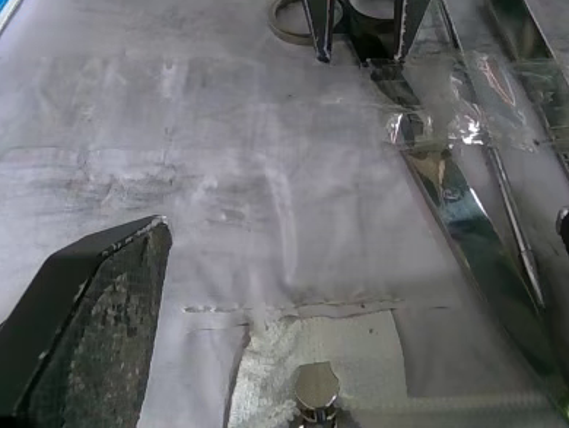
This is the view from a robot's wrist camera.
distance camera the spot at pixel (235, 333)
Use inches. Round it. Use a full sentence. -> The spot at pixel (235, 333) appears at a camera distance of 4 in.
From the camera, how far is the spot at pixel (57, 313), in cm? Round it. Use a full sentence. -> From where the picture was taken, the spot at pixel (57, 313) is about 7 cm away.
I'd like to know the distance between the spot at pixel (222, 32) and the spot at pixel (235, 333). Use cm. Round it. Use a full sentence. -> A straight line from the spot at pixel (222, 32) to the spot at pixel (235, 333) would be 10 cm long.
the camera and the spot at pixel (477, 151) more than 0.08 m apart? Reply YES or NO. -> YES
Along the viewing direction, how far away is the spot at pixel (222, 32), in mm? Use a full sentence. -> The spot at pixel (222, 32) appears at a camera distance of 165 mm.
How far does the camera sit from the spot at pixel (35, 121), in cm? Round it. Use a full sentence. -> Seen from the camera, the spot at pixel (35, 121) lies at a depth of 14 cm.
